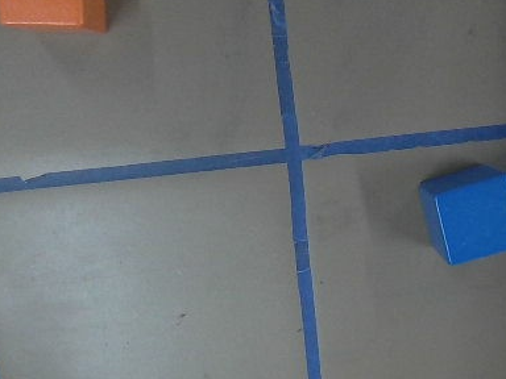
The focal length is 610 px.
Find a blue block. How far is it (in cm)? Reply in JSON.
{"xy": [471, 213], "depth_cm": 38.3}
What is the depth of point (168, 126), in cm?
41.6
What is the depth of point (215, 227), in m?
0.44
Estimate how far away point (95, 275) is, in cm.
44.6
